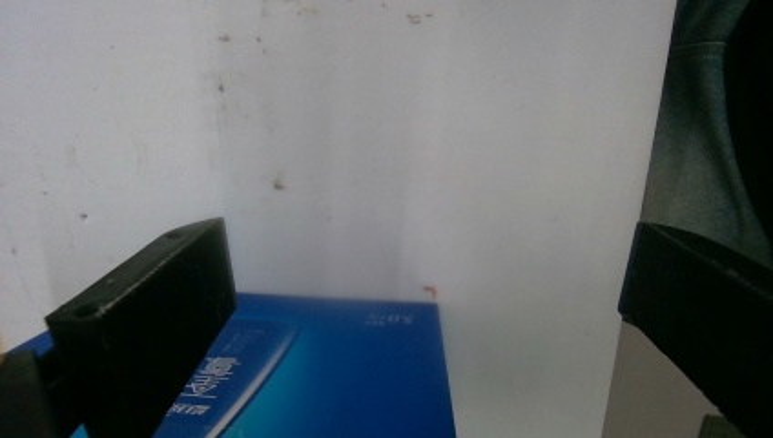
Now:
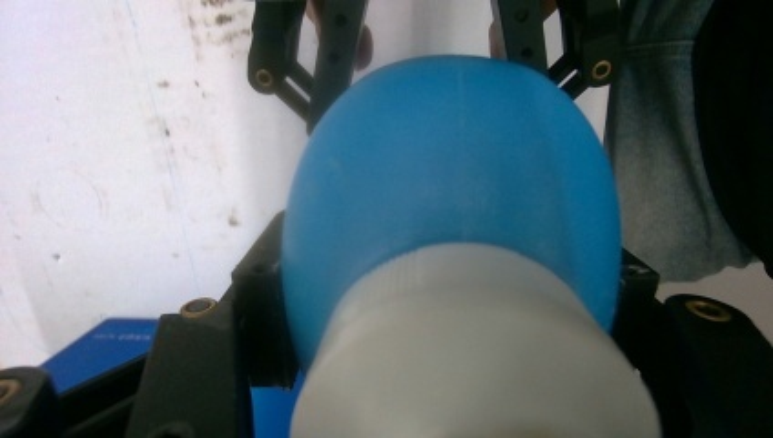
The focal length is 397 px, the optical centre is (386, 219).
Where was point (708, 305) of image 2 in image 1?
on the gripper
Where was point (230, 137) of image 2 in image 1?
[286, 96]
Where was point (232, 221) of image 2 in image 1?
[277, 185]
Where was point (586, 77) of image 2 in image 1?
moved
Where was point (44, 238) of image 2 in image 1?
[73, 195]
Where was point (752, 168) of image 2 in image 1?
out of view
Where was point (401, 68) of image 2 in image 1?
moved
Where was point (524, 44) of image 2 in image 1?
moved
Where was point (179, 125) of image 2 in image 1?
[234, 81]
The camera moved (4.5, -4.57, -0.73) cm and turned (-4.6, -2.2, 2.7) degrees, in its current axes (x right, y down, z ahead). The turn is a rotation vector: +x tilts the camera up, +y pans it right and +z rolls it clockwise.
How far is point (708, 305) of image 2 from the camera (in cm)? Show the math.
In image 1: it moves with the camera, so can't triangulate
Depth ≈ 8.4 cm
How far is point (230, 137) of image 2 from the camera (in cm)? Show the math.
In image 1: (286, 96)
Lens distortion: small
Without the rotation = (286, 96) rotated by (4.6, 2.2, -2.7) degrees = (293, 66)
Parallax in y = 66 - 137 = -71 px
Pixels from centre = 66 - 219 = -153 px
Depth = (focal length * move down - pixels from centre * move ahead) / parallax = (397 * (-4.57) - (-153) * (-0.73)) / (-71) = (-1814.29 - 111.69) / (-71) = -1925.98 / (-71) = 27.1 cm
